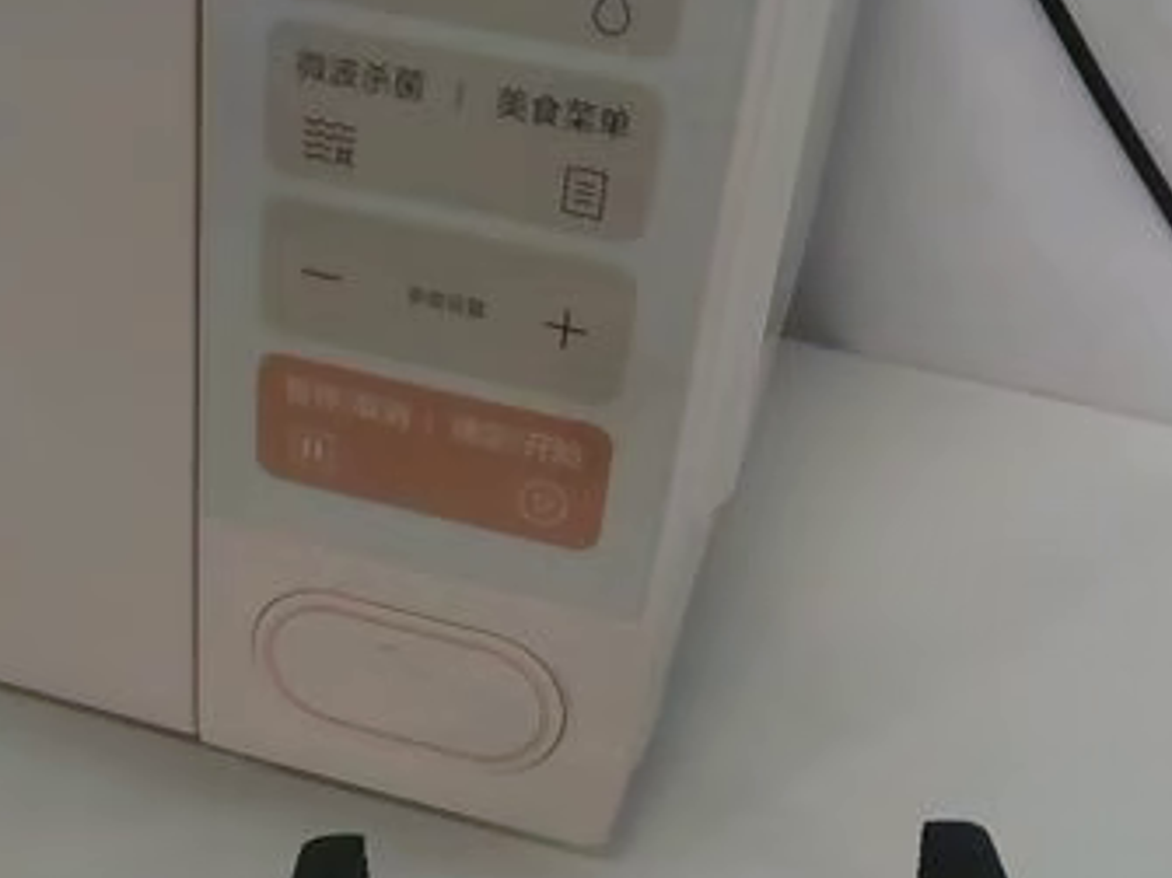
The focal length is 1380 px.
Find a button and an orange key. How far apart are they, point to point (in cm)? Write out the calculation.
Button: at (404, 680), depth ≈ 24.3 cm
Orange key: at (432, 459), depth ≈ 22.1 cm
Difference across the image ≈ 4.0 cm
Depth difference = 24.3 - 22.1 = 2.2 cm
Straight-line distance = √(difference across the image² + depth difference²) = √(4.0² + 2.2²) = 4.6 cm
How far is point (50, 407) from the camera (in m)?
0.237
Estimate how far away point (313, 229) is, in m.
0.209
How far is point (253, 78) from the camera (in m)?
0.201
